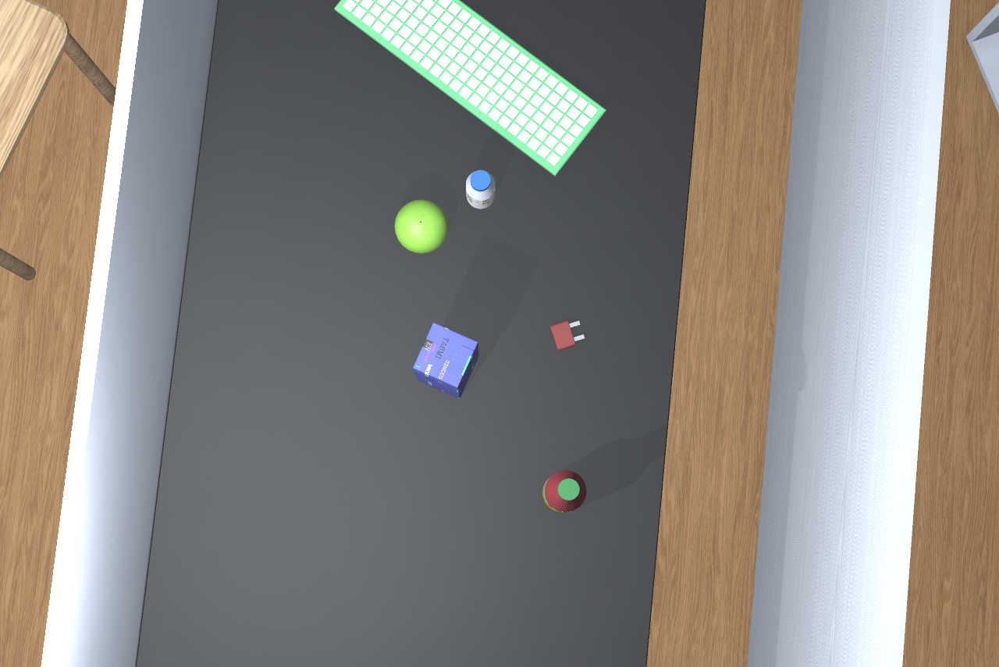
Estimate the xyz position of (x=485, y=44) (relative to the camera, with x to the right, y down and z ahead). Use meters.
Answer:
(-0.021, -0.448, 2.680)

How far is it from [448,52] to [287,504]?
738mm

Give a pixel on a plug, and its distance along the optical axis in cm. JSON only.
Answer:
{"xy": [564, 334], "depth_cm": 263.1}

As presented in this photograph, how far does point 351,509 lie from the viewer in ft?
8.568

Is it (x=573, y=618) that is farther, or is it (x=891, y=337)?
(x=573, y=618)

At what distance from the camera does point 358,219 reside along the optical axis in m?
2.664

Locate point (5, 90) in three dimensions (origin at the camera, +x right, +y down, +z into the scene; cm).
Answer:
(-83.3, -41.0, 290.8)

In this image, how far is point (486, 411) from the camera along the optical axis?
263.0 cm

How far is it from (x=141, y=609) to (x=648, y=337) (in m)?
0.872

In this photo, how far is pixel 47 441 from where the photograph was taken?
10.823ft

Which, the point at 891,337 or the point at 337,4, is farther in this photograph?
the point at 337,4

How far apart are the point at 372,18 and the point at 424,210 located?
0.329 metres

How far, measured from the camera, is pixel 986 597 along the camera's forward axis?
3.277m

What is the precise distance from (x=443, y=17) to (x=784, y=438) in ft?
3.262

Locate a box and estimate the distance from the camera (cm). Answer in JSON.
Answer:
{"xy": [446, 360], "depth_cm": 243.7}

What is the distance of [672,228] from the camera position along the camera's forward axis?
2665 mm

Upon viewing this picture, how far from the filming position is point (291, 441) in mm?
2623

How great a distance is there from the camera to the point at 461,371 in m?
2.435

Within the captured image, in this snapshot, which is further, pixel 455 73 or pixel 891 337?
pixel 455 73
